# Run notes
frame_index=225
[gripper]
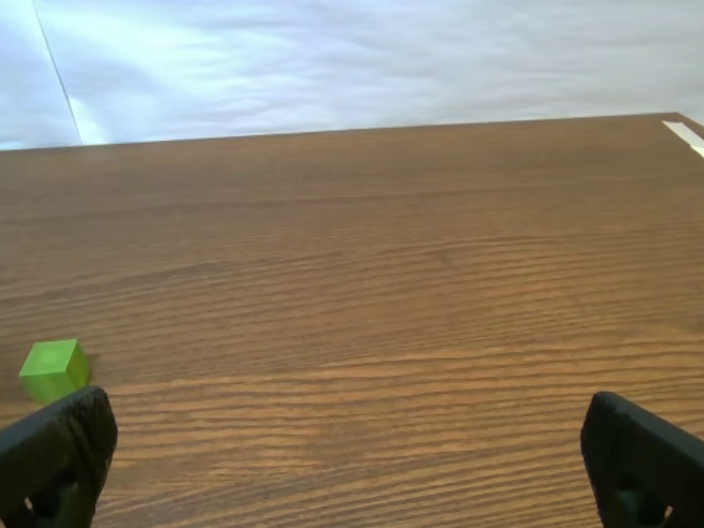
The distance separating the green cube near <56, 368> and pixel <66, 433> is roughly 9.4 in.
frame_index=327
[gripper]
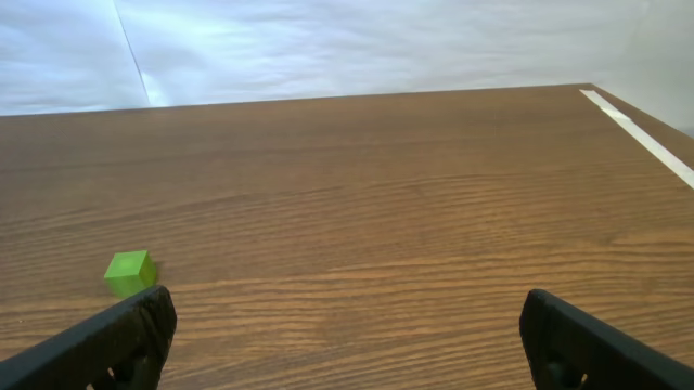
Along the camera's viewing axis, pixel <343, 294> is 11.5 in out.
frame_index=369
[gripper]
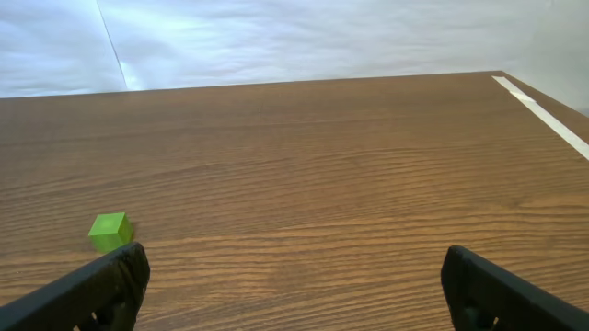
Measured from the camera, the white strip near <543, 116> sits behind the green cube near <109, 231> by 8.4 in.
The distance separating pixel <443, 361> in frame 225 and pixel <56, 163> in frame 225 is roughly 19.2 in.
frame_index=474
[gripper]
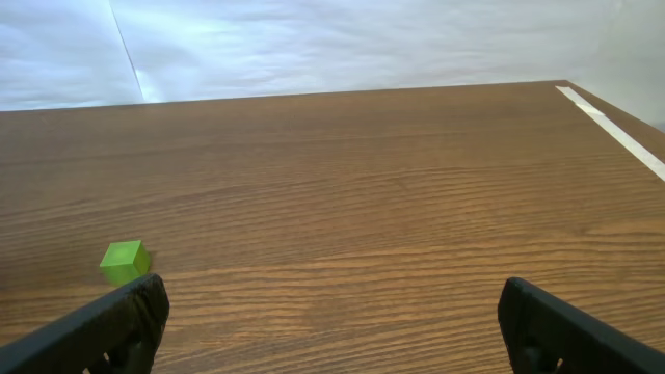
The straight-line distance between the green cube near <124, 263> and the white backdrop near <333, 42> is 17.7 in.
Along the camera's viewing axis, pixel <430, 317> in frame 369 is 9.4 in out.
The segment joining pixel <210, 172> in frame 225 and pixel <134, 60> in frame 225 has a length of 6.0 in.
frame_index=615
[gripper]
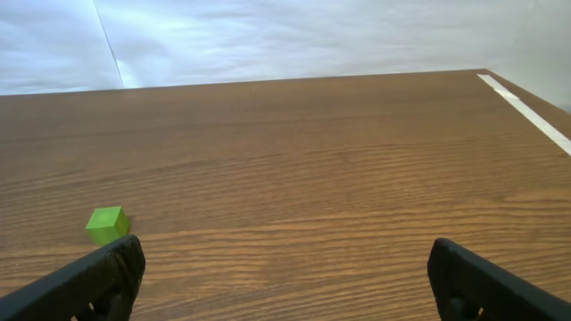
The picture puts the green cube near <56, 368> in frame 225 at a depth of 11.1 in.
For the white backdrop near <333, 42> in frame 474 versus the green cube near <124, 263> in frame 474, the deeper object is the white backdrop.
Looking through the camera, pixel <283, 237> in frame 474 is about 13.2 in away.
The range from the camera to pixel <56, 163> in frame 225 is 21.2 in.
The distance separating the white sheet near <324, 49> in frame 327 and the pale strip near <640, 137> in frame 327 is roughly 18.8 in.
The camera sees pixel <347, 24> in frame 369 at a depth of 22.0 in.
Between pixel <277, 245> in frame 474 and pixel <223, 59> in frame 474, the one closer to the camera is pixel <277, 245> in frame 474.
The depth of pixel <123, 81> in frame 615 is 22.7 in.
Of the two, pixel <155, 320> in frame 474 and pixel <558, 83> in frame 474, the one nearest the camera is pixel <155, 320> in frame 474.
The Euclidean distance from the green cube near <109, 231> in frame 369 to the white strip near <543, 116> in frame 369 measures 25.5 in.
